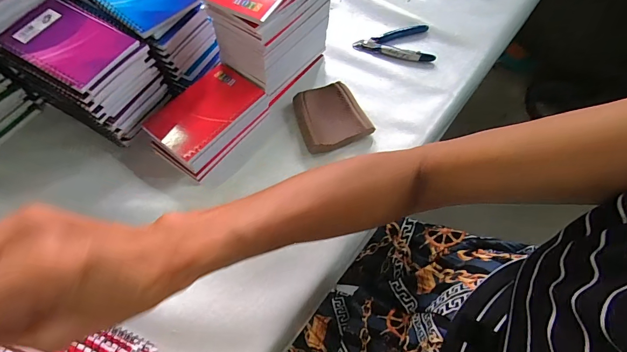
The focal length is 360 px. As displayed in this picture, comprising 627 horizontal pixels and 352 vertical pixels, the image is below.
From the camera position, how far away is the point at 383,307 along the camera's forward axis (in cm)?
53.3

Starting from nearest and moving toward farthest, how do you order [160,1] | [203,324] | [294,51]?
1. [203,324]
2. [160,1]
3. [294,51]

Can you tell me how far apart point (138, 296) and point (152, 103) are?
1.093ft

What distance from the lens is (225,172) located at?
0.44 m

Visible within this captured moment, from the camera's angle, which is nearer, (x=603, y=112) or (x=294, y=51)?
(x=603, y=112)

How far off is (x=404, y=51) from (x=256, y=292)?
397mm

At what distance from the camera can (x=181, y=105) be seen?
44.0cm

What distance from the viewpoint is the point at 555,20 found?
4.588ft

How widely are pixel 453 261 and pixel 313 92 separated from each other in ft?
1.00

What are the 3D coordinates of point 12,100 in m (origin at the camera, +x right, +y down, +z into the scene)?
(-0.377, -0.095, 0.451)

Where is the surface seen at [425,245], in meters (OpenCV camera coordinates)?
(0.174, 0.108, 0.560)

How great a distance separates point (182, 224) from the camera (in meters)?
0.22

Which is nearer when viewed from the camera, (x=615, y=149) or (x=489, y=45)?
(x=615, y=149)

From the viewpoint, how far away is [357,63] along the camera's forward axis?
1.744 ft

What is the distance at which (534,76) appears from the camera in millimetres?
1621

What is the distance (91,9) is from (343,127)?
12.89 inches

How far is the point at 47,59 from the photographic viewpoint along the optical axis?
1.222 feet

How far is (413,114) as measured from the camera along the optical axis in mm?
488

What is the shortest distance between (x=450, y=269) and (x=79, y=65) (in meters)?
0.52

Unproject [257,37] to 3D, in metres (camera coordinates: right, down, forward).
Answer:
(-0.060, -0.148, 0.386)

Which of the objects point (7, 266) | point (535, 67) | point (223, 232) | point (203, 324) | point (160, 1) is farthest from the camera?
point (535, 67)

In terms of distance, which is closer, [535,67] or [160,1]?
[160,1]

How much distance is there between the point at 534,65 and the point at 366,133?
1.50 meters
